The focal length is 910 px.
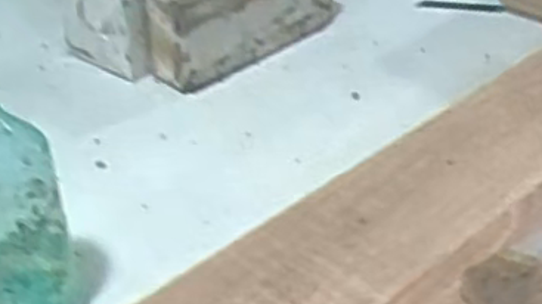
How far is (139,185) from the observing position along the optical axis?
0.772 meters

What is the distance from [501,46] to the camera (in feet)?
3.107

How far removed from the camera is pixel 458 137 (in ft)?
2.307

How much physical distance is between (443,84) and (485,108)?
0.553ft

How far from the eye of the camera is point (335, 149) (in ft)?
2.684

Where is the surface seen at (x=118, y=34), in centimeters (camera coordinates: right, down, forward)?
(-15.0, -11.6, 89.7)

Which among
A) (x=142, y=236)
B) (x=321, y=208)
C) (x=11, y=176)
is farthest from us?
(x=142, y=236)

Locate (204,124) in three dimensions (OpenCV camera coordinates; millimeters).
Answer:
(-61, -25, 842)

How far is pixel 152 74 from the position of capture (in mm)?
909

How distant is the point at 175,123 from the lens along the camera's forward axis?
854mm

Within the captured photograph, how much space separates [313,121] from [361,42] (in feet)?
0.505

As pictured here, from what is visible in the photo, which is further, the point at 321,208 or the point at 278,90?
the point at 278,90

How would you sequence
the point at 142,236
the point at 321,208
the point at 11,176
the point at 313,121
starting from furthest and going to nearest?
the point at 313,121
the point at 142,236
the point at 321,208
the point at 11,176

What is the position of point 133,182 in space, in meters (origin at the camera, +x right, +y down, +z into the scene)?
(-0.117, 0.026, 0.779)

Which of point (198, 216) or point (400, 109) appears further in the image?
point (400, 109)

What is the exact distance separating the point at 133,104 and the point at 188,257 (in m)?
0.233

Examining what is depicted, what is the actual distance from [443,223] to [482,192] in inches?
1.74

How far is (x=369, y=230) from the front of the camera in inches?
24.35

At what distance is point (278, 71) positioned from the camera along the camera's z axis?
917mm

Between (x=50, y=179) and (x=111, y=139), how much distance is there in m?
0.257

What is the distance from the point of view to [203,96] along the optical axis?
893mm

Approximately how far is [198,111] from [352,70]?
16.5 centimetres

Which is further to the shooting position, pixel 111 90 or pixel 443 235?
pixel 111 90
